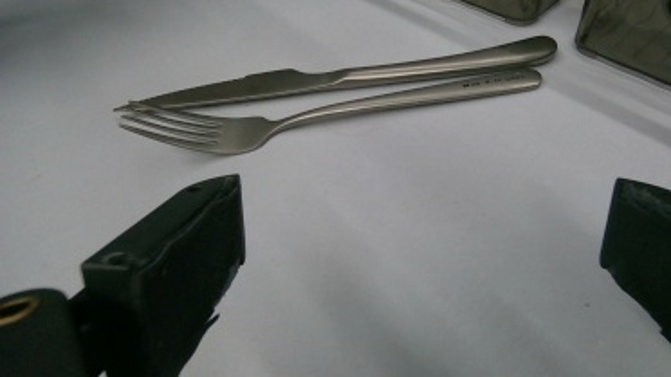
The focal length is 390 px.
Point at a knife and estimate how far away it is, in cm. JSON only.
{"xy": [527, 53], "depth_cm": 19.3}
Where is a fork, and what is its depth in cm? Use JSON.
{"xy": [208, 134], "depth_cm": 19.4}
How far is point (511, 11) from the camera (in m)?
0.212
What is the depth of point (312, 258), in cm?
14.5
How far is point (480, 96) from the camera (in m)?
0.184
